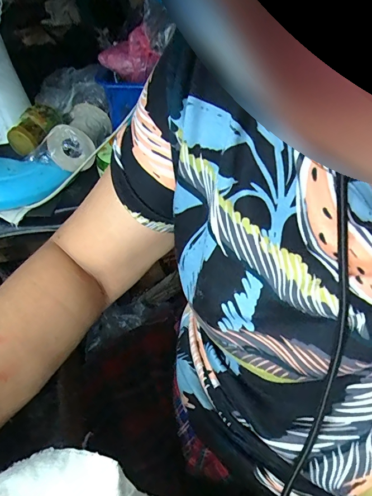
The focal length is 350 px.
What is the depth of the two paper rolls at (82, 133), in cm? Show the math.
Edges: (101, 109), (57, 165)
Physical size ≈ 13.4 cm
Size in the image = √((101 − 57)² + (165 − 109)²) = 71 px
Depth = focal length × physical size ÷ size in the image = 350 × 13.4 ÷ 71 = 66.1 cm
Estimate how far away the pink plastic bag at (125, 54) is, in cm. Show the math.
Edges: (100, 64), (145, 32)
Physical size ≈ 10.3 cm
Size in the image = √((145 − 100)² + (64 − 32)²) = 55 px
Depth = focal length × physical size ÷ size in the image = 350 × 10.3 ÷ 55 = 65.5 cm
